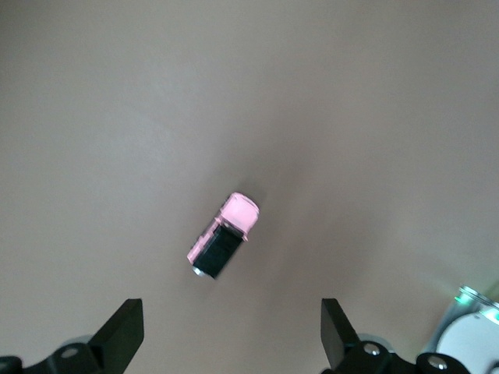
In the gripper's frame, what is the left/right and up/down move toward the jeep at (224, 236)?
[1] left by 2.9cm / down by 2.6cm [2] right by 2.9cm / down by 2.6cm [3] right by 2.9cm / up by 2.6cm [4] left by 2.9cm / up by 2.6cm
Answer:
1
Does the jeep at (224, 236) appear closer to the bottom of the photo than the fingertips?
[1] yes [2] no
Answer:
2
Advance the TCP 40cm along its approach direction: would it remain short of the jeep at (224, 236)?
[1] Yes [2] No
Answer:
2
